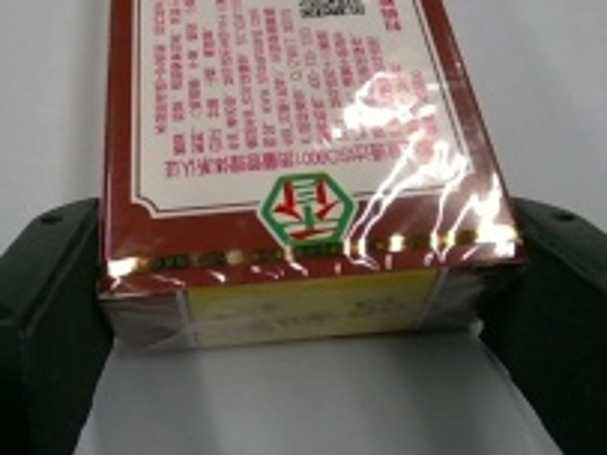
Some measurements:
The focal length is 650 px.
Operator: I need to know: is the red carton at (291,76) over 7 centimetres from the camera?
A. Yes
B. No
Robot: A
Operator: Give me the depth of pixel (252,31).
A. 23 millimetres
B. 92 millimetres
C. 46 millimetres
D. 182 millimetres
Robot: B
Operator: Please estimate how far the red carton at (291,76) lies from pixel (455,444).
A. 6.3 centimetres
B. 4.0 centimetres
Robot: A
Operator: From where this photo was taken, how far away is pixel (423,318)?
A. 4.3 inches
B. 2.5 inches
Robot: A
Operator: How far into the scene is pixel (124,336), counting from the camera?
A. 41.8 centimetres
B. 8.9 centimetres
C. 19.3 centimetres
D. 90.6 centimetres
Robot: B
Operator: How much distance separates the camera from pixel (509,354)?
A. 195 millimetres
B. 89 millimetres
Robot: B
